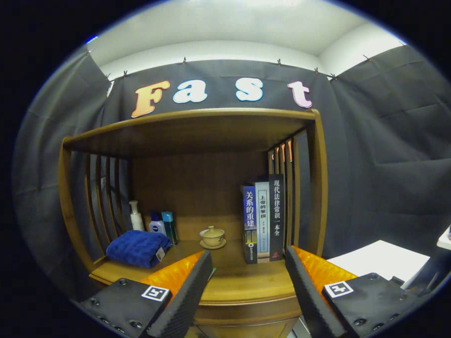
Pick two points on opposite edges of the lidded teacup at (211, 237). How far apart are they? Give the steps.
Real size ≈ 8.1 cm
Edges: (200, 237), (225, 237)
Apparent size = 225 − 200 = 25 px
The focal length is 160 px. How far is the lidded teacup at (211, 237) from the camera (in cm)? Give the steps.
Depth = focal length × real size / apparent size = 160 × 8.1 / 25 = 51.8 cm
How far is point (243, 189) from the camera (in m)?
0.384
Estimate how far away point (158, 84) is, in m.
0.714
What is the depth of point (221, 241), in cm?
51.9
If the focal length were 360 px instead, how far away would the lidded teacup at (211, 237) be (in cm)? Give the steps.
Depth = focal length × real size / apparent size = 360 × 8.1 / 25 = 116.6 cm
